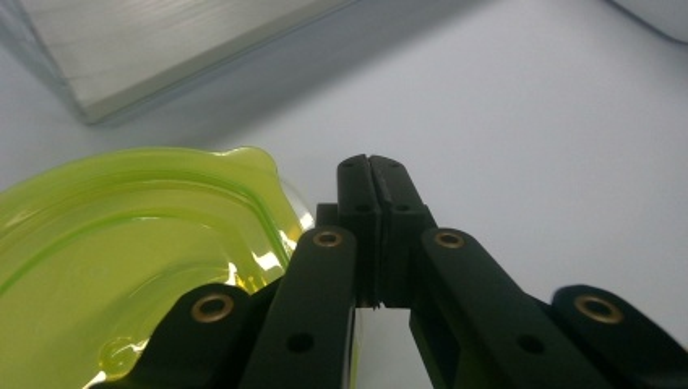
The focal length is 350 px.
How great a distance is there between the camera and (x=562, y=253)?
16.3 cm

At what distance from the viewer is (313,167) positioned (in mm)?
170

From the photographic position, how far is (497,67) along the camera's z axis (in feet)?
0.685

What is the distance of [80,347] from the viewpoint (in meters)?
0.111

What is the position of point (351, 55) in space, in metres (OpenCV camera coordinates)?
(0.004, -0.080, 0.202)

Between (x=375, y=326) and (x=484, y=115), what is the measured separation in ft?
0.415

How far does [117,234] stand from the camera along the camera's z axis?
5.20 inches

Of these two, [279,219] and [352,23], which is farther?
[352,23]

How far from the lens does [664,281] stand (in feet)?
0.534

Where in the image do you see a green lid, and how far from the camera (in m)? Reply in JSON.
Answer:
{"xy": [122, 243], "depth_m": 0.131}

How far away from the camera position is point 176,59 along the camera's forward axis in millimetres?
172

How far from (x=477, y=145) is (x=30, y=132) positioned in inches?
8.68

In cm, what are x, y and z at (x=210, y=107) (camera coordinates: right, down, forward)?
(-6.8, -4.4, 17.9)

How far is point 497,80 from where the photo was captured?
204 millimetres

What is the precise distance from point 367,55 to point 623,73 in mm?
160

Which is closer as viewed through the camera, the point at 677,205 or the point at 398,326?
the point at 398,326

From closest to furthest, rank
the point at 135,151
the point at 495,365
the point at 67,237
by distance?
the point at 495,365 → the point at 67,237 → the point at 135,151

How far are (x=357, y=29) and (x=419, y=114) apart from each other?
6.8cm
